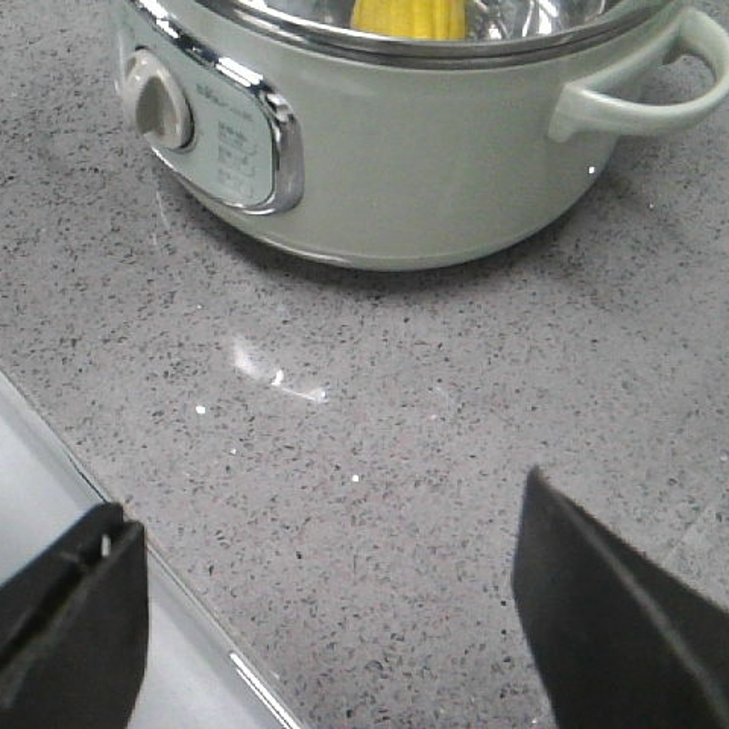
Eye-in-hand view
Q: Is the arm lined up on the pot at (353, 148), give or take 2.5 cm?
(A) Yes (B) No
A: B
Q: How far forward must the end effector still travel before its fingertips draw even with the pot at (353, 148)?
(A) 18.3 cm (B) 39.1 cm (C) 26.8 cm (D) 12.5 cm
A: A
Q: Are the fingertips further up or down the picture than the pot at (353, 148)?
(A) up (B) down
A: B
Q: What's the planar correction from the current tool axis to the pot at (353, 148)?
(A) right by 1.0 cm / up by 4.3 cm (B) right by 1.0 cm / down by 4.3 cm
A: A
